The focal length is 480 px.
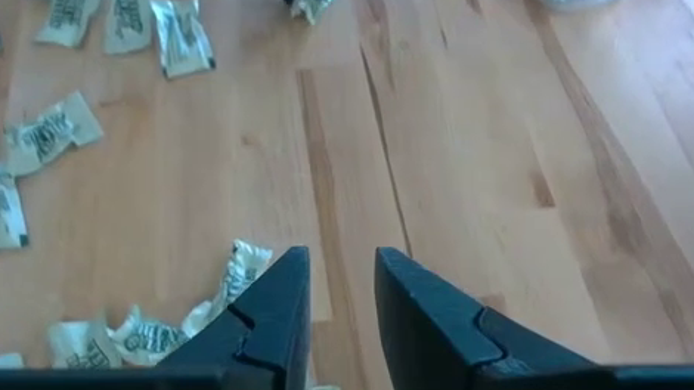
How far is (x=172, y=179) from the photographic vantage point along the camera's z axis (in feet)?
0.855

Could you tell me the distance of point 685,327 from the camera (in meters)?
0.252

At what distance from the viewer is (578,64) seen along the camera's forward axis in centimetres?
31.8

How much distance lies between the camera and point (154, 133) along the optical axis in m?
0.271

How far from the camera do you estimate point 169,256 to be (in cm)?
24.3

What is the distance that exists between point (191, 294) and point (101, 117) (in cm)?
12.3

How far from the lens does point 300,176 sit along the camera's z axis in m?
0.268

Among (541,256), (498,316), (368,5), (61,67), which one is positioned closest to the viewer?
(498,316)

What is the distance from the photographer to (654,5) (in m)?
0.346

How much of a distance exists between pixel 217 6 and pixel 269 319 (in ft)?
0.967

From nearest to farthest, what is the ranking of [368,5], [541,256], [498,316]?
[498,316]
[541,256]
[368,5]

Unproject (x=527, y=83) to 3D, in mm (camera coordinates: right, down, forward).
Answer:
(112, -70, 308)

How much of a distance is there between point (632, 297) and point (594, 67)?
14.8 cm

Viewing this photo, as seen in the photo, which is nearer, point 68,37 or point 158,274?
point 158,274

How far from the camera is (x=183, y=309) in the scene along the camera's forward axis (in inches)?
9.15

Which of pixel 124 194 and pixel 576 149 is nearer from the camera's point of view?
pixel 124 194

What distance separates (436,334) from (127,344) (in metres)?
0.188

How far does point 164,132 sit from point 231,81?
5.2 cm

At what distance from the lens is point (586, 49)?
32.4cm

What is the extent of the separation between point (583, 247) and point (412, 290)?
0.699 ft

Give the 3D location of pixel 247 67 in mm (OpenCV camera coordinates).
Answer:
(-63, -80, 296)

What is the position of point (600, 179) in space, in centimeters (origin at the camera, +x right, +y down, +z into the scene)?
(14.3, -0.9, 28.4)

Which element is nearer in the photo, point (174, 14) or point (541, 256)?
point (541, 256)
